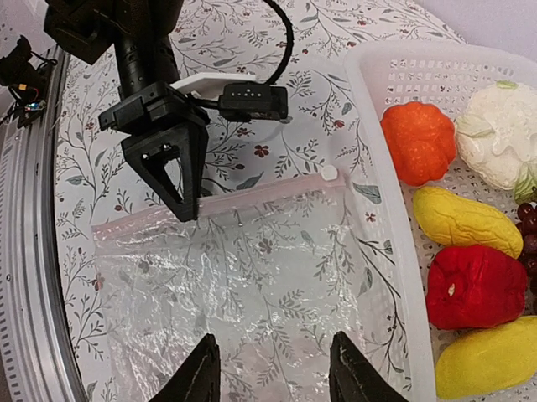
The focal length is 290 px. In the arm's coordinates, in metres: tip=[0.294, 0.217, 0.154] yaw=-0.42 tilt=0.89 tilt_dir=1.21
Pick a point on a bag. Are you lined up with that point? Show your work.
Bag: pixel (244, 277)
Going straight down, the gripper lands at: (287, 334)
Gap right in the picture ≈ -0.036 m
Gap up in the picture ≈ 0.052 m
Picture right, in the arm's axes = (cos(yaw), sin(yaw)) = (cos(-0.42), sin(-0.42)) = (0.913, -0.408)
Picture up, in the arm's axes = (-sin(yaw), cos(yaw)) = (0.408, 0.913)
Move = gap right × picture right + gap up × picture up = -0.036 × (0.913, -0.408) + 0.052 × (0.408, 0.913) = (-0.012, 0.062) m
Goal = tip + move = (0.294, 0.217) + (-0.012, 0.062) = (0.282, 0.279) m
Distance to move = √((-0.012)² + 0.062²) = 0.063 m
Lined up (within 0.02 m)? 0.063 ≥ 0.02, so no
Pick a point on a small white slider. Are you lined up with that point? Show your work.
Small white slider: pixel (329, 173)
Going straight down, the gripper lands at: (287, 334)
Gap right in the picture ≈ 0.049 m
Gap up in the picture ≈ 0.152 m
Picture right, in the arm's axes = (cos(yaw), sin(yaw)) = (cos(-0.42), sin(-0.42)) = (0.913, -0.408)
Picture up, in the arm's axes = (-sin(yaw), cos(yaw)) = (0.408, 0.913)
Move = gap right × picture right + gap up × picture up = 0.049 × (0.913, -0.408) + 0.152 × (0.408, 0.913) = (0.107, 0.119) m
Goal = tip + move = (0.294, 0.217) + (0.107, 0.119) = (0.401, 0.336) m
Distance to move = √(0.107² + 0.119²) = 0.160 m
Lined up (within 0.02 m)? 0.160 ≥ 0.02, so no
